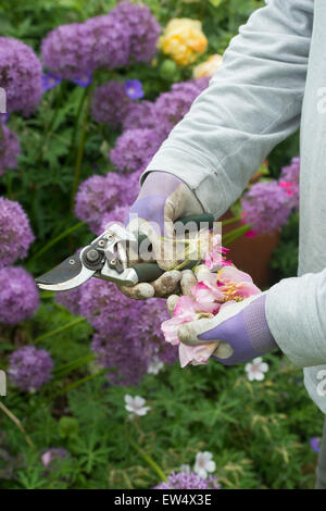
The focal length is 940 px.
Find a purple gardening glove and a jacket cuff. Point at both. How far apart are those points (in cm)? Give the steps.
Purple gardening glove: at (161, 228), depth ≈ 114.1 cm
Jacket cuff: at (192, 176), depth ≈ 114.6 cm
Difference across the image ≈ 7.4 cm
Depth difference = 114.6 - 114.1 = 0.5 cm
Straight-line distance = √(difference across the image² + depth difference²) = √(7.4² + 0.5²) = 7.4 cm
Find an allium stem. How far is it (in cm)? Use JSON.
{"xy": [80, 149], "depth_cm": 173.6}
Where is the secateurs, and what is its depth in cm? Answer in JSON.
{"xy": [112, 260], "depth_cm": 109.8}
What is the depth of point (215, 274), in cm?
107.1
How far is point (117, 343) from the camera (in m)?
1.36
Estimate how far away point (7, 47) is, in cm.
148.8
